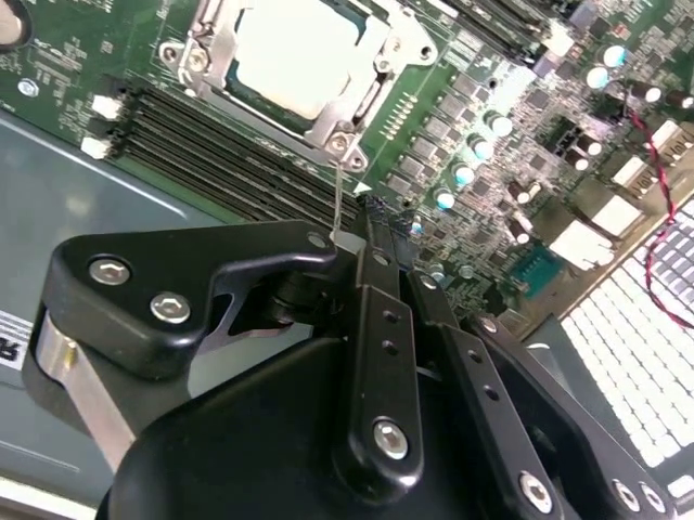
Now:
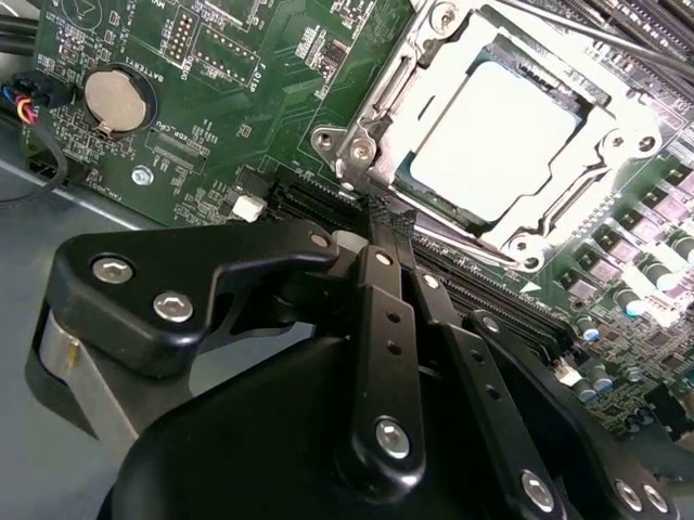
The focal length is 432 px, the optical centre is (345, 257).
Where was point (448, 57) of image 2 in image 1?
out of view
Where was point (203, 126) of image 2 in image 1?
[72, 43]
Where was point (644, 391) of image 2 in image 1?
[481, 290]
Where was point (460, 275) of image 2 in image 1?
[299, 175]
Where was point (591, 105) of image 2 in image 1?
[367, 14]
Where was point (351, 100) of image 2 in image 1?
[186, 18]
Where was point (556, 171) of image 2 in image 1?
[353, 74]
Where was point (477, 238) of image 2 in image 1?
[303, 138]
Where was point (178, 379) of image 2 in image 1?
on the gripper
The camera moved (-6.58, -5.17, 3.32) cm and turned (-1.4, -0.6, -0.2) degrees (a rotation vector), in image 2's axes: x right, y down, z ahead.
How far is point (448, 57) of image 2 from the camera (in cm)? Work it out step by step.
Match in image 1: out of view, so can't triangulate
Depth by eye ≈ 12.7 cm
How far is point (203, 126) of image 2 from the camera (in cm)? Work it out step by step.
Match in image 1: (72, 43)
Lens distortion: small
With the camera's turn undone = (72, 43) rotated by (1.4, 0.6, 0.2) degrees = (76, 30)
Parallax in x = 76 − 203 = -127 px
Pixels from centre = 76 − 345 = -269 px
Depth = (focal length × move right − pixels from centre × move ahead) / parallax = (432 × (-6.58) − (-269) × 3.32) / (-127) = (-2842.56 − (-893.08)) / (-127) = -1949.48 / (-127) = 15.4 cm
